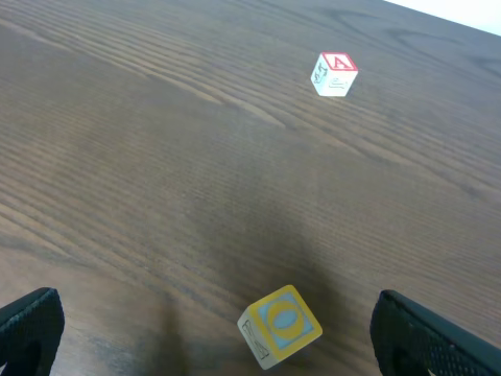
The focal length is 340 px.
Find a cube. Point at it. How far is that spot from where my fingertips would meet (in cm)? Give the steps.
Where the fingertips would meet: at (211, 308), depth ≈ 9.5 cm
Cube: at (278, 324), depth ≈ 17.0 cm
Ahead = object depth - fingertip depth = 17.0 - 9.5 = 7.5 cm
Right of the fingertips ≈ 3.3 cm
Down from the fingertips ≈ 3.5 cm
Total distance = √(ahead² + right² + down²) = √(7.5² + 3.3² + 3.5²) = 8.9 cm
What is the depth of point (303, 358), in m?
0.192
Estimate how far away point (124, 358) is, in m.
0.180
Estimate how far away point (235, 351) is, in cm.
19.0
